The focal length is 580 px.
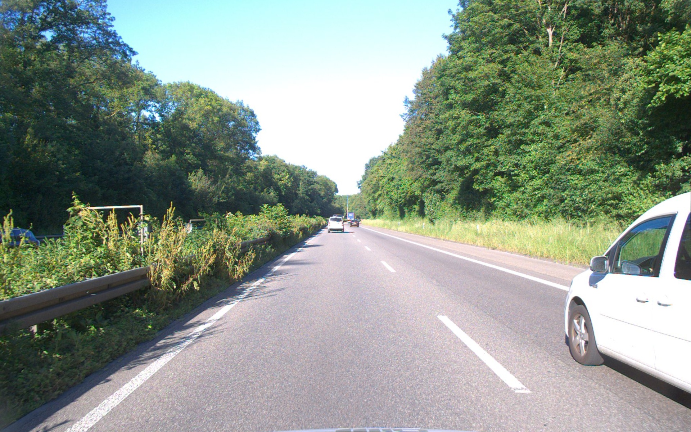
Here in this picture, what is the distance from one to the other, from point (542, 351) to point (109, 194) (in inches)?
1905

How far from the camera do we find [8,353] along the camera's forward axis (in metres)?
5.13

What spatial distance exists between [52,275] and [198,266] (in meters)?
3.51

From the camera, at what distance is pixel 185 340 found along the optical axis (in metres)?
7.41

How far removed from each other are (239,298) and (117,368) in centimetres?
536

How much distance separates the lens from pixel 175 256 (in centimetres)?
922

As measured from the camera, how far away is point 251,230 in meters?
23.5

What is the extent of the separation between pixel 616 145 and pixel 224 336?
2093 cm

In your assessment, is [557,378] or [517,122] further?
[517,122]

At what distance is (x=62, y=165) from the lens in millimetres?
40419

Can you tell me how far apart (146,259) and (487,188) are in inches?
1397

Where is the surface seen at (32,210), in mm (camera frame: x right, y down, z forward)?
(-20160, -153, 36711)

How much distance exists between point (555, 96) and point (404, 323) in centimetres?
2948

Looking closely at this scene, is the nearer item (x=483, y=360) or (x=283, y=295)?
(x=483, y=360)

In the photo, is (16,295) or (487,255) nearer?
(16,295)

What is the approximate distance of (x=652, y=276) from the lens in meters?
4.62

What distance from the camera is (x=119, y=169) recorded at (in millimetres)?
52943

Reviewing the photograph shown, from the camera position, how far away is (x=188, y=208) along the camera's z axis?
241 feet

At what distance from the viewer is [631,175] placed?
23373 mm

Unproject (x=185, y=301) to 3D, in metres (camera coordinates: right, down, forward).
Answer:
(-2.86, 1.46, 10.01)

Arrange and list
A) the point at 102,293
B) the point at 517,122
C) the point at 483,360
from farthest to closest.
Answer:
the point at 517,122 > the point at 102,293 > the point at 483,360

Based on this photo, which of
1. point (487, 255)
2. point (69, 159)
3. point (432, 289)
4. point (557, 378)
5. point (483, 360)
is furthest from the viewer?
point (69, 159)

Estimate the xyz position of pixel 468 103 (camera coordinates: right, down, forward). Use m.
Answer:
(8.51, -7.51, 42.05)
